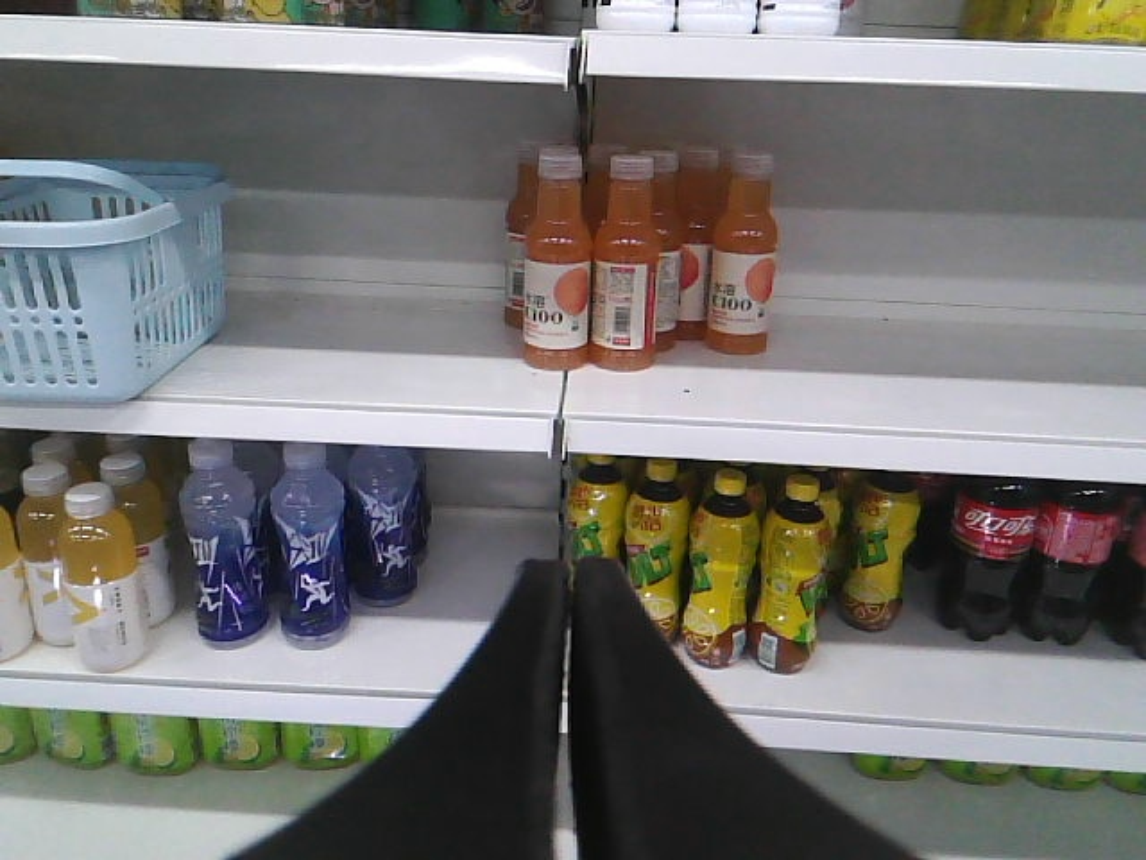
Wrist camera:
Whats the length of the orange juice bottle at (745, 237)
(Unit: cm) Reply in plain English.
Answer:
Somewhere around 19.9 centimetres.
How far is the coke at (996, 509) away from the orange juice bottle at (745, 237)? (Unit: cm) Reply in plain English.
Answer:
Close to 37.5 centimetres.
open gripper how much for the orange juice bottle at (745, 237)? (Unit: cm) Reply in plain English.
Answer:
Roughly 5.7 centimetres.
